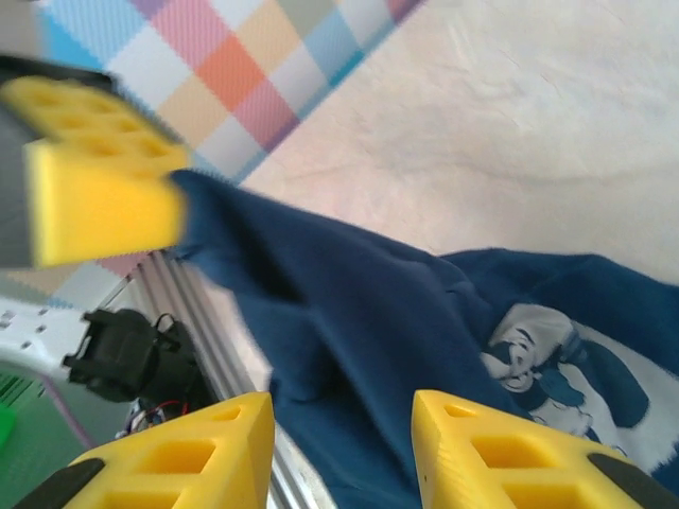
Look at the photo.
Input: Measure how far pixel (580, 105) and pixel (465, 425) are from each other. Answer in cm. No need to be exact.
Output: about 48 cm
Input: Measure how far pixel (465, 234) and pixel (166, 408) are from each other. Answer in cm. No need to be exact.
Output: about 39 cm
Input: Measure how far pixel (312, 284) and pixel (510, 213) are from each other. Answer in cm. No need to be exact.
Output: about 34 cm
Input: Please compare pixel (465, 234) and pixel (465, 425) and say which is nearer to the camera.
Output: pixel (465, 425)
